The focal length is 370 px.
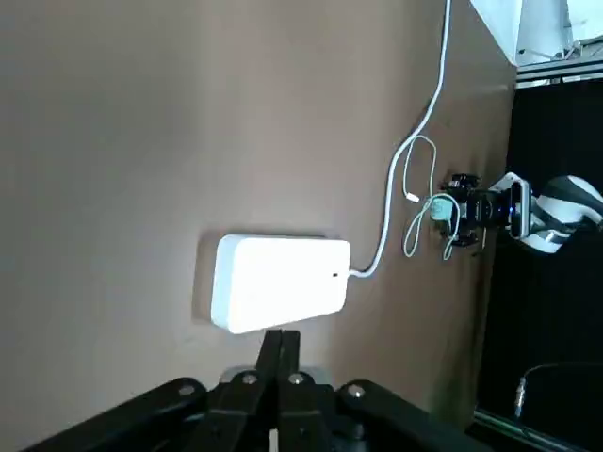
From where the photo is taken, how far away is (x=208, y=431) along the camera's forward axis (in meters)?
0.08

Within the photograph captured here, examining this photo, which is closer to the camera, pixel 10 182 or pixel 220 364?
pixel 10 182

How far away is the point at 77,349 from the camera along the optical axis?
0.824 ft

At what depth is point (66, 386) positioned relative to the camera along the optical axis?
24.8 centimetres

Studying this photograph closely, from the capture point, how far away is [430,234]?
0.74 meters

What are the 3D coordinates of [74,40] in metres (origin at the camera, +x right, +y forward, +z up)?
(-0.145, 0.230, 0.122)

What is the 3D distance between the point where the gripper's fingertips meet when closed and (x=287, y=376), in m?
0.04

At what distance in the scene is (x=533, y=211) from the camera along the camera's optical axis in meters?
0.80

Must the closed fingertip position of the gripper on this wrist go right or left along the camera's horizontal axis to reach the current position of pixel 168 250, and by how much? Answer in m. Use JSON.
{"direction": "left", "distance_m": 0.101}

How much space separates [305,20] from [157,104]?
20.7 cm

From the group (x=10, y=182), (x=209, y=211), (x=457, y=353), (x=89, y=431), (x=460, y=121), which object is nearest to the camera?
(x=89, y=431)

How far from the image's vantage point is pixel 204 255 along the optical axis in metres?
0.32

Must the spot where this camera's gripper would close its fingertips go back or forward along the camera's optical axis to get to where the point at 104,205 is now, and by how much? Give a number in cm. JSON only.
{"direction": "forward", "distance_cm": 9.9}

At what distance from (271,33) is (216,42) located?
0.07 meters

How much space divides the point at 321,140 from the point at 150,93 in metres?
0.21

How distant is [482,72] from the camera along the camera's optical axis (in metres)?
0.90

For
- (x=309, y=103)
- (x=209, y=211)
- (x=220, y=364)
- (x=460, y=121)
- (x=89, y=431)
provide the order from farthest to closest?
(x=460, y=121) > (x=309, y=103) > (x=220, y=364) > (x=209, y=211) > (x=89, y=431)

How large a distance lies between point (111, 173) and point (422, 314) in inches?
26.14

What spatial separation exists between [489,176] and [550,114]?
1.019 feet

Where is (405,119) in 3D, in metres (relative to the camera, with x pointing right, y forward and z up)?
(0.168, 0.597, 0.184)

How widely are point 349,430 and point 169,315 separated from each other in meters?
0.24

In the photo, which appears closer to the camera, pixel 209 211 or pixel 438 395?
pixel 209 211

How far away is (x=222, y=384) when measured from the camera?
4.25 inches

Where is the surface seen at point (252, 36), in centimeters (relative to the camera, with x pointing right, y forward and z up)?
(-4.7, 33.7, 18.1)

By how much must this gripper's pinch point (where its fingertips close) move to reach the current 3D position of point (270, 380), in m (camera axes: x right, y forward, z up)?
(-0.002, -0.038, 0.002)

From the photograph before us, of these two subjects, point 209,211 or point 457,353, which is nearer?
point 209,211

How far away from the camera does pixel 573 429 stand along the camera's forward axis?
108.9cm
